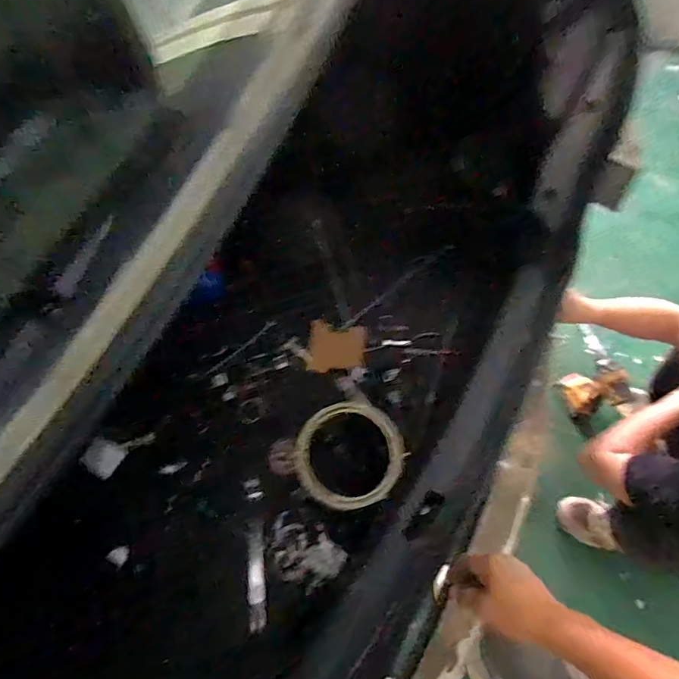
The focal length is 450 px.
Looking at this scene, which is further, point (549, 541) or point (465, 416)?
point (549, 541)

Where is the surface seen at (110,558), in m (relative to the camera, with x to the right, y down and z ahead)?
(-0.390, 0.372, 0.753)

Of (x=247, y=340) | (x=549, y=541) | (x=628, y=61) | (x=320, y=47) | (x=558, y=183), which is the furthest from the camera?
(x=549, y=541)

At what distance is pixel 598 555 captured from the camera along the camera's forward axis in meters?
1.15

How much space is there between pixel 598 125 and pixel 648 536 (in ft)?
3.21

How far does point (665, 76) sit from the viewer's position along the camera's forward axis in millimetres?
1727

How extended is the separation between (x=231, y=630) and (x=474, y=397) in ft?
1.75

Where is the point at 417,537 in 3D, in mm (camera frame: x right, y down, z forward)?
(108, 275, 616)

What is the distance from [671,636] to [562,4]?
1328 mm

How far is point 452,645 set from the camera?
0.72m

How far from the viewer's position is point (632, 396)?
1108 mm

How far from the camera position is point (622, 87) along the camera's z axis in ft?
1.89

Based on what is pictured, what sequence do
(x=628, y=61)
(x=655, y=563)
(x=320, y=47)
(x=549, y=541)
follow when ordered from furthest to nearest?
1. (x=549, y=541)
2. (x=655, y=563)
3. (x=628, y=61)
4. (x=320, y=47)

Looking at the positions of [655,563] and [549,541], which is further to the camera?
[549,541]

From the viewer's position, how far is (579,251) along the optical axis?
0.72 meters

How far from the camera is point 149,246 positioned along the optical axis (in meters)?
0.30

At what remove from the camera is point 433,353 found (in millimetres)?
891

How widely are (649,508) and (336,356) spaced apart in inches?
33.53

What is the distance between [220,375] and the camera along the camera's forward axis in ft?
2.99

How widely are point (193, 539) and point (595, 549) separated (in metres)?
1.00

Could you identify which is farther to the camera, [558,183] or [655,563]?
[655,563]

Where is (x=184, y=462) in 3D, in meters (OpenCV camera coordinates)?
(-0.299, 0.238, 0.858)

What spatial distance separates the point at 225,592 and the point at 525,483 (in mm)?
552
